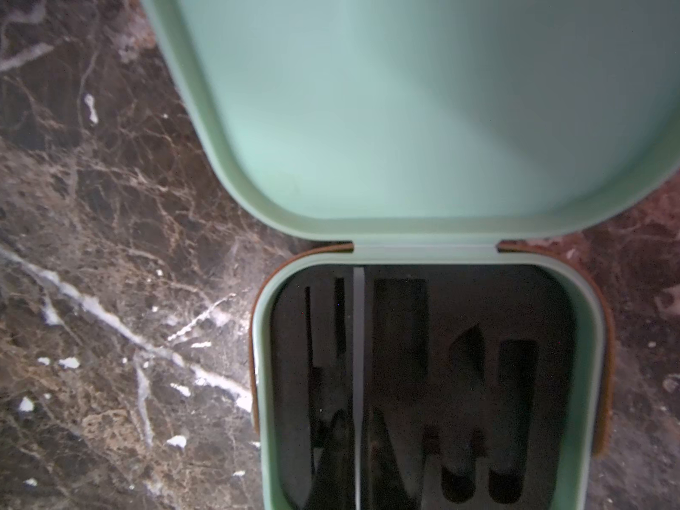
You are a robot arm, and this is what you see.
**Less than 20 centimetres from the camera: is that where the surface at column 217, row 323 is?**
yes

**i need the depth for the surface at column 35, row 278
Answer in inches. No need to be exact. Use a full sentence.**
Looking through the camera, the surface at column 35, row 278 is about 5 inches away.

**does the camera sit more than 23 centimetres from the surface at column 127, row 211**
no

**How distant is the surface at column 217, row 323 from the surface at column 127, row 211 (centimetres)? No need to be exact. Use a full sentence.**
The real-world distance between the surface at column 127, row 211 and the surface at column 217, row 323 is approximately 5 centimetres.

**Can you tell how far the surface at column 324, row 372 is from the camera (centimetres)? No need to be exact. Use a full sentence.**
The range from the camera to the surface at column 324, row 372 is 11 centimetres.

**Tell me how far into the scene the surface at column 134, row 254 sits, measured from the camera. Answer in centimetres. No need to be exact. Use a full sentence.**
The surface at column 134, row 254 lies at roughly 11 centimetres from the camera.

